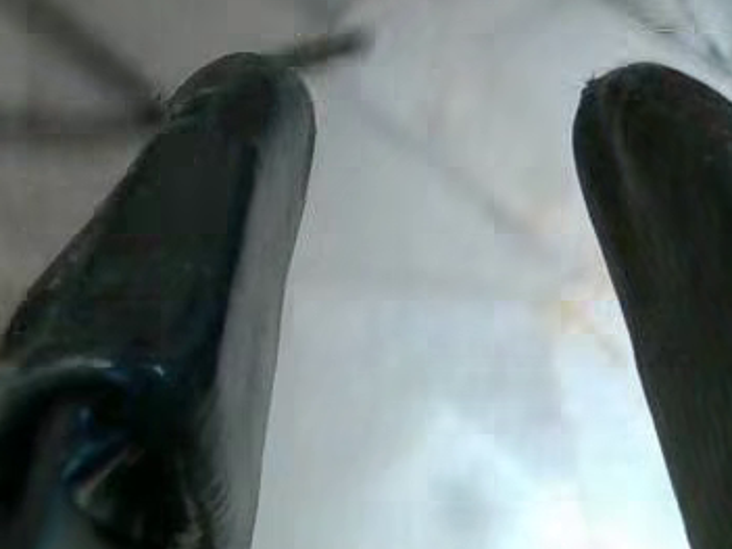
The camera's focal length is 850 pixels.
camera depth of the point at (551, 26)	83.1 centimeters
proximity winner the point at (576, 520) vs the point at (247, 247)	the point at (247, 247)
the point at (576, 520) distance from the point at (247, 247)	69.5 centimeters
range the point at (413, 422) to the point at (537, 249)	19.3 centimeters
